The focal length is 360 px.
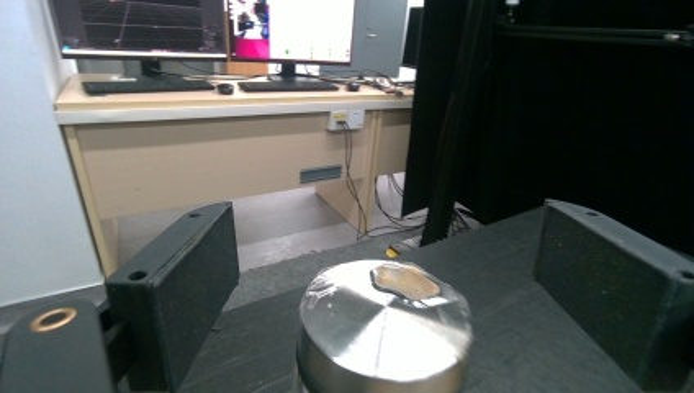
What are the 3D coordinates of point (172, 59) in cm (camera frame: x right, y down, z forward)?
(-77.8, -61.3, 157.6)

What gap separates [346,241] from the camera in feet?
6.263

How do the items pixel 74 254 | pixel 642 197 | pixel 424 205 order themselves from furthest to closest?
pixel 424 205, pixel 74 254, pixel 642 197

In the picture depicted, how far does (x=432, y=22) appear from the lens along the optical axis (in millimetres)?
1335

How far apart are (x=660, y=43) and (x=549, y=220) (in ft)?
3.598

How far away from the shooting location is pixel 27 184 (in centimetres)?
115.4

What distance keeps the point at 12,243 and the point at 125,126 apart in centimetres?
53.7

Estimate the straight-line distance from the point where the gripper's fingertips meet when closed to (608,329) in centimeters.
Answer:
6.4

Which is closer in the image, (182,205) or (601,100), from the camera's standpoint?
(601,100)

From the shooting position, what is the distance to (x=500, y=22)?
1.290m

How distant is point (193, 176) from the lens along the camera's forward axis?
55.31 inches

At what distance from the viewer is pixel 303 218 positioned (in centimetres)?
210.0

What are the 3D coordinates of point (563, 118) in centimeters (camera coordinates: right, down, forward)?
(71.4, -25.9, 116.6)

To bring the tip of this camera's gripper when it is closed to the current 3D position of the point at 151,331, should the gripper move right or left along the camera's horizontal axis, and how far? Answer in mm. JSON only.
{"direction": "left", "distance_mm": 43}

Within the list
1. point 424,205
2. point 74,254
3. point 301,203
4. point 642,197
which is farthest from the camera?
point 301,203

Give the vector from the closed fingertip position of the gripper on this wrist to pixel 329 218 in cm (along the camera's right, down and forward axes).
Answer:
(-11.4, 12.0, 200.7)

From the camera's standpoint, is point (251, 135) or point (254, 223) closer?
point (251, 135)

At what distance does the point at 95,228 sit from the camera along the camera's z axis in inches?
51.55

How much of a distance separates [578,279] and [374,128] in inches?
64.85

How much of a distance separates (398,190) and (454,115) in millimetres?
721

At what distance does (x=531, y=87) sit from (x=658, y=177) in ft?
1.608

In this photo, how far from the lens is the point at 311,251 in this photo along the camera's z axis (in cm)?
180.4

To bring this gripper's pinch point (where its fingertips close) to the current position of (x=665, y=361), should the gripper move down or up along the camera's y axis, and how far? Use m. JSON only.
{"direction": "down", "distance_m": 0.024}

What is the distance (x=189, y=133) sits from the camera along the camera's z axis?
52.59 inches

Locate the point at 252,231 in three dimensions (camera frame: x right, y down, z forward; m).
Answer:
(-0.515, 0.188, 1.941)

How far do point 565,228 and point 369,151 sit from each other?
5.474 feet
